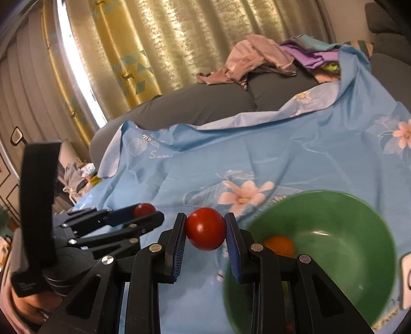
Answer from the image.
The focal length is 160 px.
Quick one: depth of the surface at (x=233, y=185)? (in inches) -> Around 12.3 inches
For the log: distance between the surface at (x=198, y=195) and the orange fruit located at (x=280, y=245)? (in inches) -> Around 7.4 inches
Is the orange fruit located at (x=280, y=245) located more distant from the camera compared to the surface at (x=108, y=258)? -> Yes
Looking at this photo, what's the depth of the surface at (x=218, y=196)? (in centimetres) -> Around 29.6 centimetres
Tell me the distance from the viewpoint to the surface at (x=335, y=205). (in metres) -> Around 0.159 metres
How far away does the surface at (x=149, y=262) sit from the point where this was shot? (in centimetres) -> Around 6.2 centimetres
